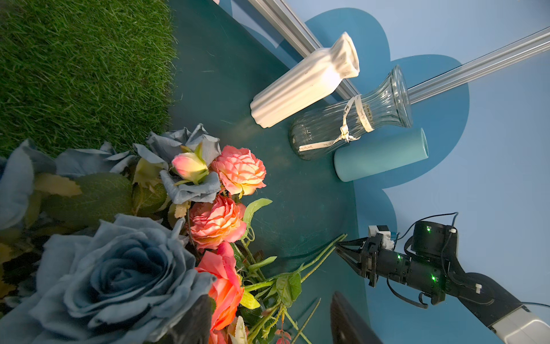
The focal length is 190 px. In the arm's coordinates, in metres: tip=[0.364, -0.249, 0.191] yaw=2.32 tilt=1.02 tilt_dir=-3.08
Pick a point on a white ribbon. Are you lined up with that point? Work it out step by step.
White ribbon: pixel (344, 130)
Going straight down, the gripper lands at: (158, 266)
Offset right in the picture ≈ 0.239 m
Offset up in the picture ≈ 0.203 m
Picture right, in the arm's axes = (cos(yaw), sin(yaw)) = (cos(2.32), sin(2.32)) = (-0.681, 0.732)
Picture up, in the arm's axes = (-sin(yaw), cos(yaw)) = (-0.732, -0.681)
Move = offset right * picture right + offset up * picture up = 0.239 * (-0.681, 0.732) + 0.203 * (-0.732, -0.681) = (-0.311, 0.037) m
Target = tip + move = (0.364, -0.249) + (-0.311, 0.037) = (0.053, -0.212) m
Length of the move = sqrt((-0.311)^2 + 0.037^2) = 0.313 m
Lined up (within 0.02 m)? 0.313 >= 0.02, so no
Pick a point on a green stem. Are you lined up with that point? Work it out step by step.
Green stem: pixel (302, 327)
Going straight down, the gripper lands at: (158, 266)
Offset right in the picture ≈ 0.257 m
Offset up in the picture ≈ -0.120 m
Picture right, in the arm's axes = (cos(yaw), sin(yaw)) = (cos(2.32), sin(2.32)) = (-0.681, 0.732)
Picture up, in the arm's axes = (-sin(yaw), cos(yaw)) = (-0.732, -0.681)
Move = offset right * picture right + offset up * picture up = 0.257 * (-0.681, 0.732) + (-0.120) * (-0.732, -0.681) = (-0.087, 0.270) m
Target = tip + move = (0.364, -0.249) + (-0.087, 0.270) = (0.277, 0.021) m
Length of the move = sqrt((-0.087)^2 + 0.270^2) = 0.284 m
Lined up (within 0.02 m)? 0.284 >= 0.02, so no
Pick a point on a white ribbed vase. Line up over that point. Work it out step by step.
White ribbed vase: pixel (312, 80)
Going straight down, the gripper lands at: (158, 266)
Offset right in the picture ≈ 0.124 m
Offset up in the picture ≈ 0.224 m
Picture right, in the arm's axes = (cos(yaw), sin(yaw)) = (cos(2.32), sin(2.32)) = (-0.681, 0.732)
Picture up, in the arm's axes = (-sin(yaw), cos(yaw)) = (-0.732, -0.681)
Move = offset right * picture right + offset up * picture up = 0.124 * (-0.681, 0.732) + 0.224 * (-0.732, -0.681) = (-0.248, -0.062) m
Target = tip + move = (0.364, -0.249) + (-0.248, -0.062) = (0.116, -0.311) m
Length of the move = sqrt((-0.248)^2 + (-0.062)^2) = 0.256 m
Lined up before moving (within 0.02 m)? 0.256 >= 0.02, so no
